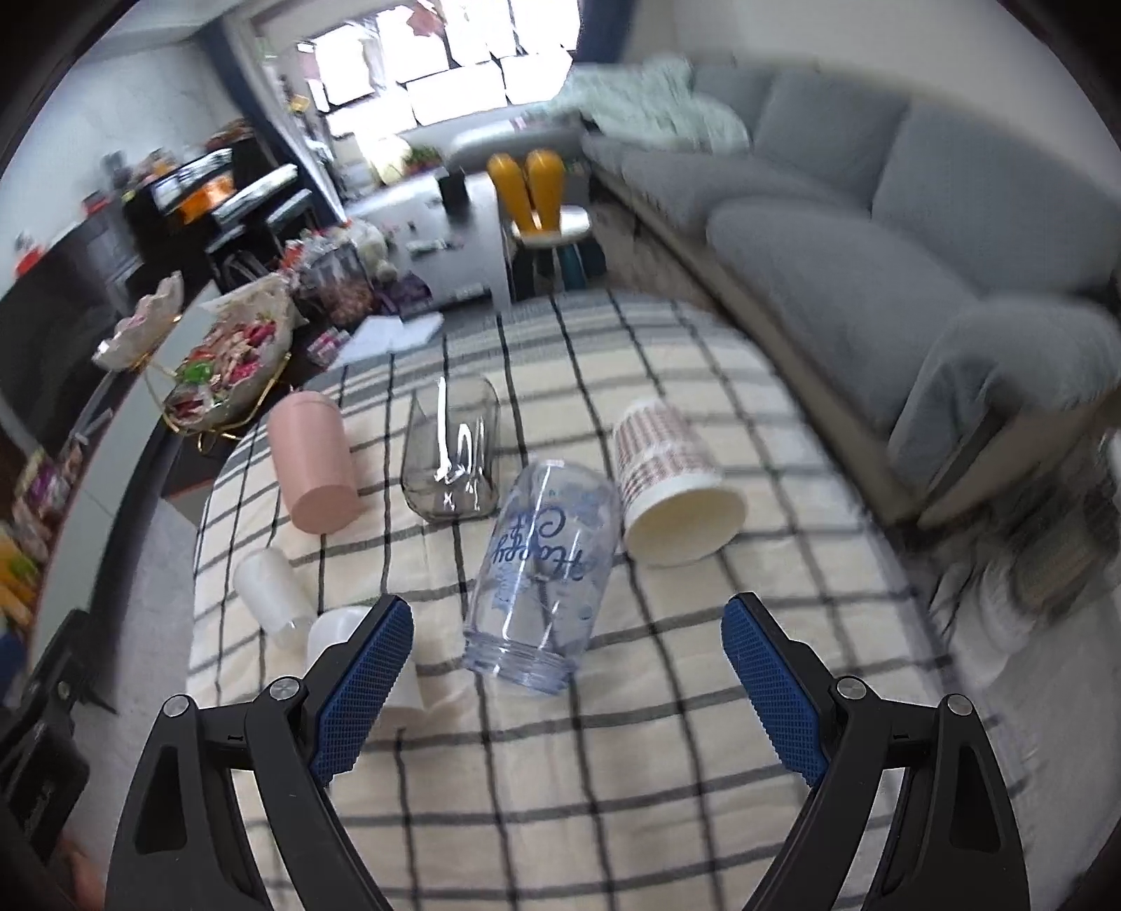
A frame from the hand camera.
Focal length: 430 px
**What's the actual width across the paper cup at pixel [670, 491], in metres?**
Close to 0.06 m.

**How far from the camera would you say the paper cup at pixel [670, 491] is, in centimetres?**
It's 22 cm away.

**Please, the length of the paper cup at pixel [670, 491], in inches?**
Approximately 4 in.

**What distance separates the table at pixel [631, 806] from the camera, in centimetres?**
18 cm.

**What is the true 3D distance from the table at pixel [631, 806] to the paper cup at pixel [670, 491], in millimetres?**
I get 175 mm.

